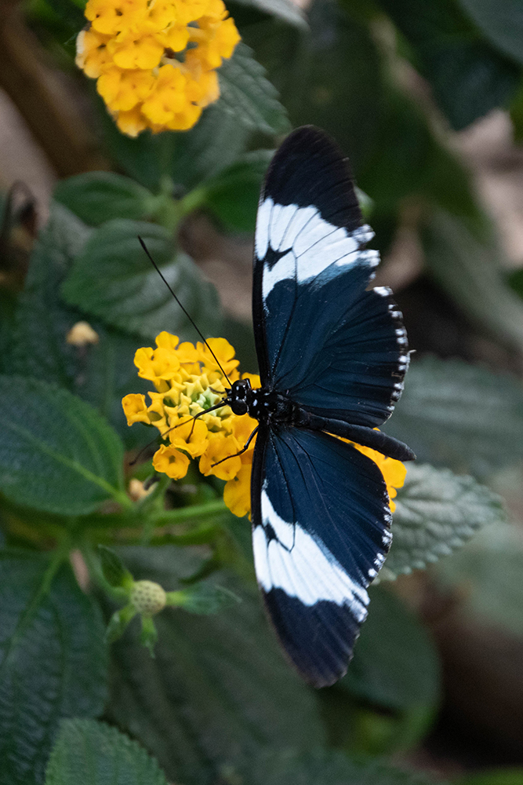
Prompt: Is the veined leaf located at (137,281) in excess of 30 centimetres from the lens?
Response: No

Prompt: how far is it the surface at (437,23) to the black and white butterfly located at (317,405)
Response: About 10.3 centimetres

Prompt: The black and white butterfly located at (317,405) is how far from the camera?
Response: About 15.9 centimetres

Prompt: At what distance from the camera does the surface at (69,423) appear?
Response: About 16.1 centimetres

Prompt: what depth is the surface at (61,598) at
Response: About 16.5 centimetres

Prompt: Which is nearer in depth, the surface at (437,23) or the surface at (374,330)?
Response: The surface at (374,330)

